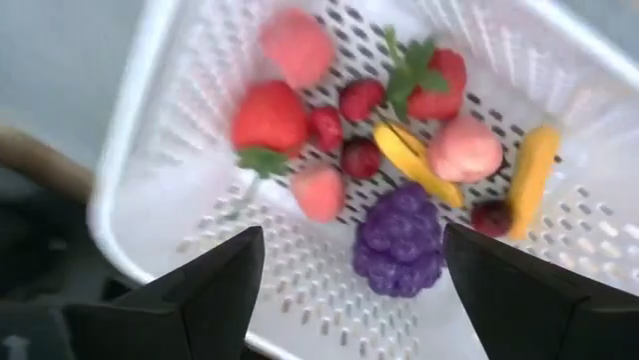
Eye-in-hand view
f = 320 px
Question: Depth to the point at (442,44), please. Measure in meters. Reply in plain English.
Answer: The point at (442,44) is at a depth of 0.149 meters.

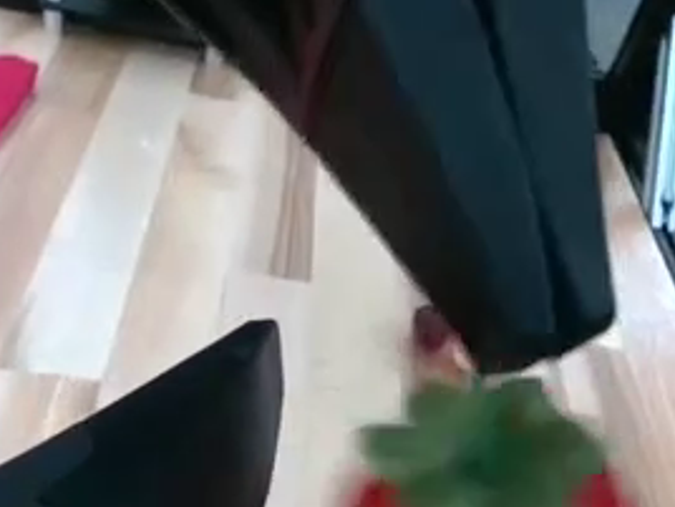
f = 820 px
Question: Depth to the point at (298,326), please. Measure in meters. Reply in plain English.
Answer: The point at (298,326) is at a depth of 0.410 meters.

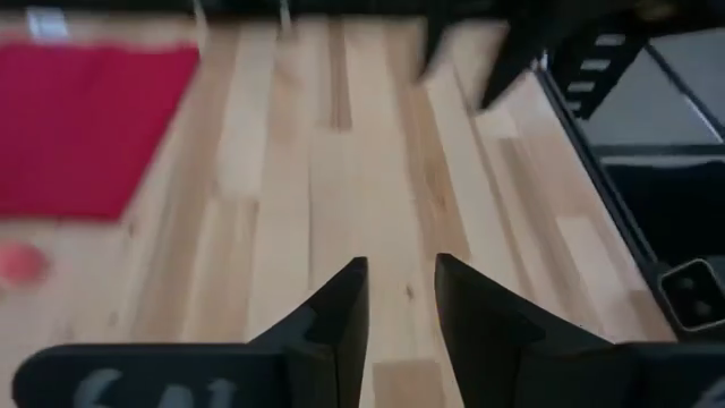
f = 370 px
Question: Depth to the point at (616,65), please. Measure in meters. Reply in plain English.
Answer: The point at (616,65) is at a depth of 0.587 meters.

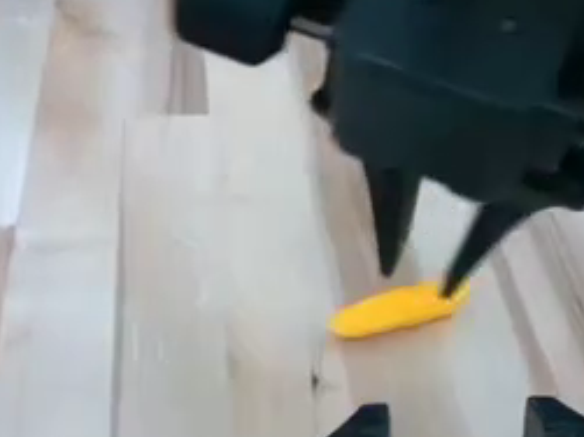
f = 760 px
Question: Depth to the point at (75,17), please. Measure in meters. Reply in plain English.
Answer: The point at (75,17) is at a depth of 0.487 meters.

